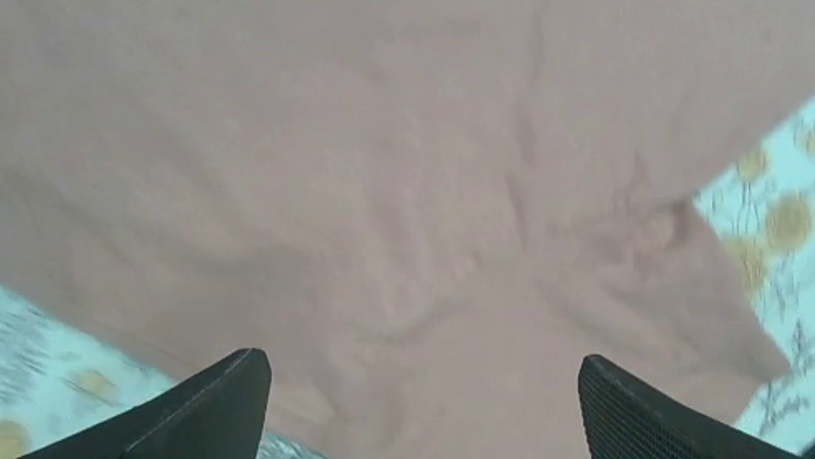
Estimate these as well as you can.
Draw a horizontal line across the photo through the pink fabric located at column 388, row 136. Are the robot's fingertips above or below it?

below

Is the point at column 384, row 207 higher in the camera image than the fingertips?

yes

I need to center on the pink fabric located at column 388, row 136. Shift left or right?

left

